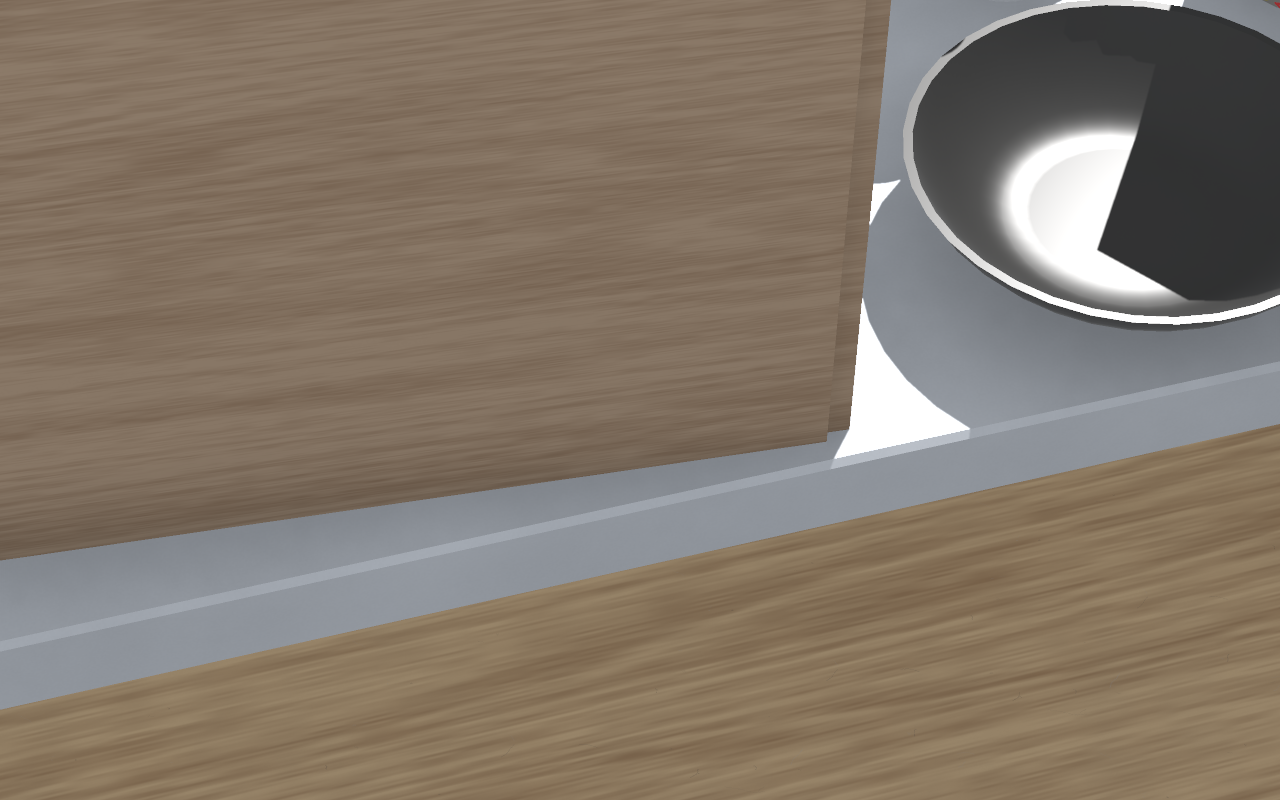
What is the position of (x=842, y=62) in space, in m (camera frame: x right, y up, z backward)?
(0.053, 0.088, -0.790)

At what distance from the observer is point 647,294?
0.839 metres

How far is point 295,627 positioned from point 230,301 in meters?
0.115

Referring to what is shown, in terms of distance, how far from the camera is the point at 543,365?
0.852m

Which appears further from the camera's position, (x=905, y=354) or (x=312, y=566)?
(x=905, y=354)

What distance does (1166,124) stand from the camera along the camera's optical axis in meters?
0.987

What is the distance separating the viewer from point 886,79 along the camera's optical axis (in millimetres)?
1009

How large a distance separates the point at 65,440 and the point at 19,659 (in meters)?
0.066

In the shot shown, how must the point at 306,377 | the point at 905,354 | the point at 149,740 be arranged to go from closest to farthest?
the point at 306,377 < the point at 905,354 < the point at 149,740

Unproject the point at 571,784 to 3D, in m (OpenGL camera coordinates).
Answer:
(-0.038, -0.212, -1.682)

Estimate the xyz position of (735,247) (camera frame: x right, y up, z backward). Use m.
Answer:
(0.026, 0.042, -0.833)

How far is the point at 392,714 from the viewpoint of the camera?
5.618ft

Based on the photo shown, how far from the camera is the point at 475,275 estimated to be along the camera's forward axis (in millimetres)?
820

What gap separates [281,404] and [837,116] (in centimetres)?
17.4

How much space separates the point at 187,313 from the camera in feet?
2.655

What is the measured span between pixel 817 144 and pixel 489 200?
89 mm

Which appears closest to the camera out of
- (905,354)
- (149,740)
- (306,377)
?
(306,377)

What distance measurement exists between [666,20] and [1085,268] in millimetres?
229

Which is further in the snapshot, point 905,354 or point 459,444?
point 905,354

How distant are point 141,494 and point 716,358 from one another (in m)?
0.167

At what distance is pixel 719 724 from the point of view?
5.613 feet

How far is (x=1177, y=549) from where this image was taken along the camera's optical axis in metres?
1.801
